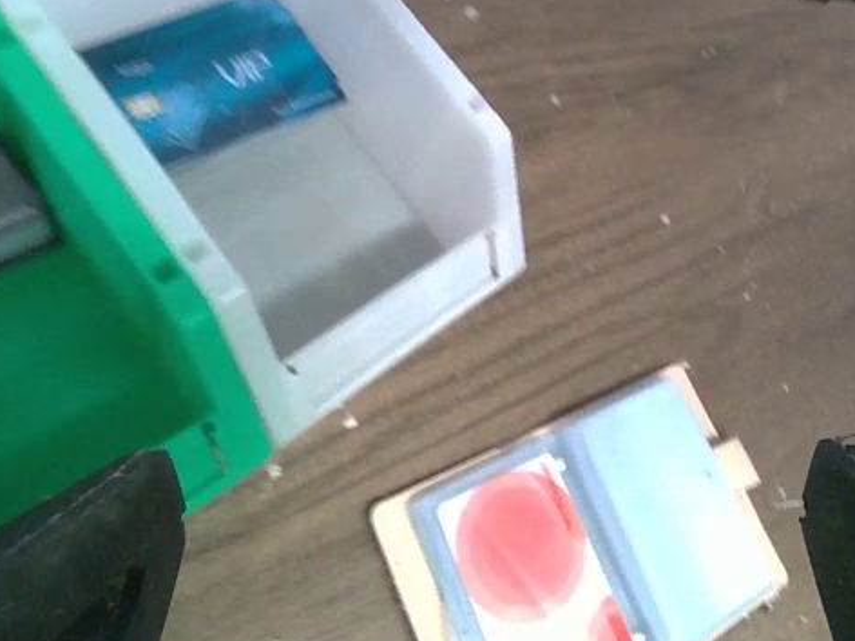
Q: please estimate depth for the green compartment tray
Use inches.
A: 9.7
Q: Would you say the red circle near <520, 542> is wider than 3 inches?
A: No
Q: What depth would a depth sensor at the camera report for the white box near <330, 261>? Use inches.
A: 11.8
